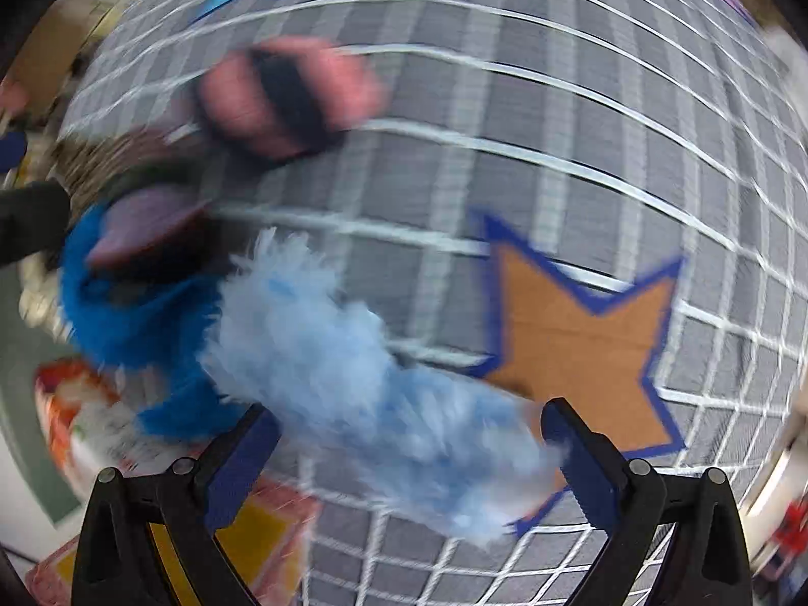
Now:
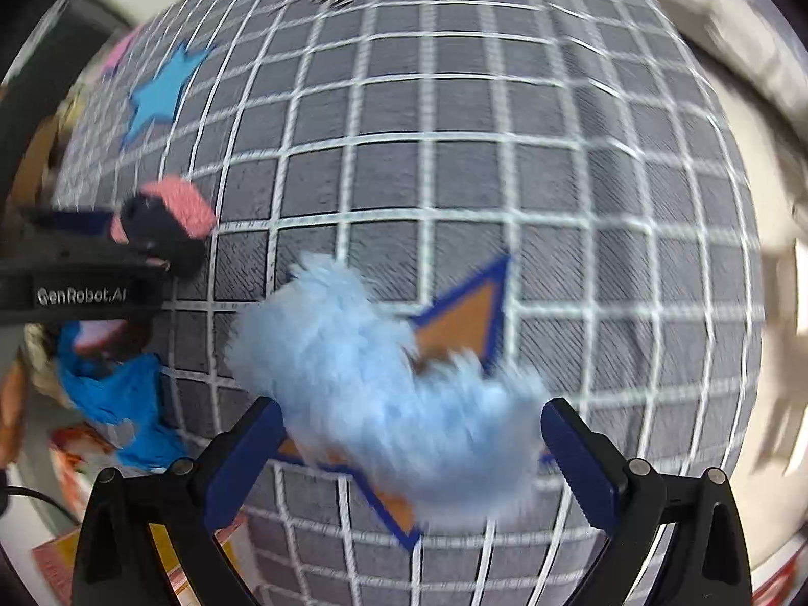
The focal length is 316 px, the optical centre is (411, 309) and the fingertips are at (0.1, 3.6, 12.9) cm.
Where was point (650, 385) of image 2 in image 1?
[739, 396]
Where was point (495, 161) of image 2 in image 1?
[681, 165]
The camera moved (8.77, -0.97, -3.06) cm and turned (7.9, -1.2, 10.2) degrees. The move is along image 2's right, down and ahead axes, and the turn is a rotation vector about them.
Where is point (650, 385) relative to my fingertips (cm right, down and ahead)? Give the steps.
Same point in image 1: (739, 396)
Lens distortion: too large to triangulate
Depth ≈ 12.9 cm
Right of the camera ≈ 12.8 cm
Down from the camera ≈ 4.1 cm
Offset = (right, down, depth) - fingertips = (12.8, 4.1, 12.9) - (0.1, 3.6, 12.9) = (12.7, 0.5, 0.0) cm
Between the fingers? no
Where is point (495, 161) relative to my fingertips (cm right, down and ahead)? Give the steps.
Same point in image 1: (681, 165)
Lens distortion: too large to triangulate
Depth ≈ 14.3 cm
Right of the camera ≈ 4.2 cm
Down from the camera ≈ -7.5 cm
Offset = (right, down, depth) - fingertips = (4.2, -7.5, 14.3) - (0.1, 3.6, 12.9) = (4.1, -11.1, 1.4) cm
Between the fingers? no
